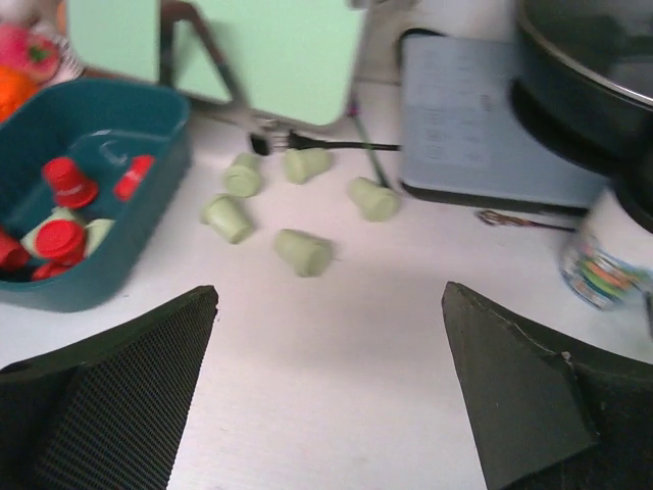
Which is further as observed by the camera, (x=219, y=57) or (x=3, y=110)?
(x=3, y=110)

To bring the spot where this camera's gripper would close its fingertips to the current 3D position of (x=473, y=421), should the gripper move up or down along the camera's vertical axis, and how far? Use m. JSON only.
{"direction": "down", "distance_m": 0.033}

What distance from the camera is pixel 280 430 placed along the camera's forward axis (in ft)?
0.907

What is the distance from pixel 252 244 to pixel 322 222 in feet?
0.233

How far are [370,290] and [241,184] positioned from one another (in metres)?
0.163

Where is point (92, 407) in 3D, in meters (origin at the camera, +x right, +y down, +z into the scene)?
(-0.045, 0.030, 0.075)

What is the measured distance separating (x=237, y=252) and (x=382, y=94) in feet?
0.990

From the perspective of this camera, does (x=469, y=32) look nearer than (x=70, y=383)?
No

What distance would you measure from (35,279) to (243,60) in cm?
27.0

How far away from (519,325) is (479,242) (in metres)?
0.300

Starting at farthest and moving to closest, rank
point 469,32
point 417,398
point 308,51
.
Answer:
point 469,32
point 308,51
point 417,398

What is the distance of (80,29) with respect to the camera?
1.443 feet

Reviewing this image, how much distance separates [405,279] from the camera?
35.6 centimetres

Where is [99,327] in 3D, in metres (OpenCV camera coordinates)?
(-0.184, 0.064, 0.318)

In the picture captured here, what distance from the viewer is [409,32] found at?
525 mm

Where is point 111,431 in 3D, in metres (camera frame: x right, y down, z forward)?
(-0.045, 0.038, 0.082)

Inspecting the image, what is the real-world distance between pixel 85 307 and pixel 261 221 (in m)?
0.166

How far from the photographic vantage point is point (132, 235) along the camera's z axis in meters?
0.330

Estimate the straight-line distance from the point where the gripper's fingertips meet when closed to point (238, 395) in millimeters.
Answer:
176

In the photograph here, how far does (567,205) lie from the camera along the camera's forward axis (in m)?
0.354

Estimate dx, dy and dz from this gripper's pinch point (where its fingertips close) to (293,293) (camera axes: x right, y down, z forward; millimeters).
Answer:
(-25, 21, 194)

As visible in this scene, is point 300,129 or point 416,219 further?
point 300,129

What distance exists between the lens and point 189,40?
390mm

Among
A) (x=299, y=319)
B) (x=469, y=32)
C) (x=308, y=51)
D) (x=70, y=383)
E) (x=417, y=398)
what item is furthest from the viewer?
(x=469, y=32)

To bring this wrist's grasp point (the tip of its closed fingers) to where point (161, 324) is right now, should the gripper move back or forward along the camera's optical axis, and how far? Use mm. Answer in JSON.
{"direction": "back", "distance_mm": 43}

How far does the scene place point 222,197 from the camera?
36.5cm

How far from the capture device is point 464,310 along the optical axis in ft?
0.411
